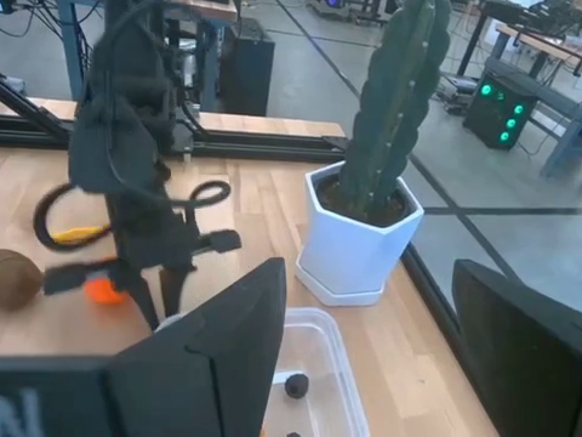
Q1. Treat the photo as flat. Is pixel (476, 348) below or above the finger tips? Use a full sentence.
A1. In the photo, pixel (476, 348) is below the finger tips.

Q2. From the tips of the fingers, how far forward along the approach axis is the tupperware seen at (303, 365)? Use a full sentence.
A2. Along the gripper's pointing direction, the tupperware seen at (303, 365) lies ahead of the fingertips by 9 in.

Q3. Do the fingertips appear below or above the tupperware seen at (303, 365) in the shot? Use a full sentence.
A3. The fingertips appear above the tupperware seen at (303, 365) in the shot.

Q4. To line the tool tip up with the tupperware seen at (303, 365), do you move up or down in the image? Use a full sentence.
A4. In the wrist camera frame, the gripper points at the tupperware seen at (303, 365) by going down.

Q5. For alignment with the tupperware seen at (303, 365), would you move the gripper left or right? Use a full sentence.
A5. In this image, the tupperware seen at (303, 365) sits on the gripper's left.

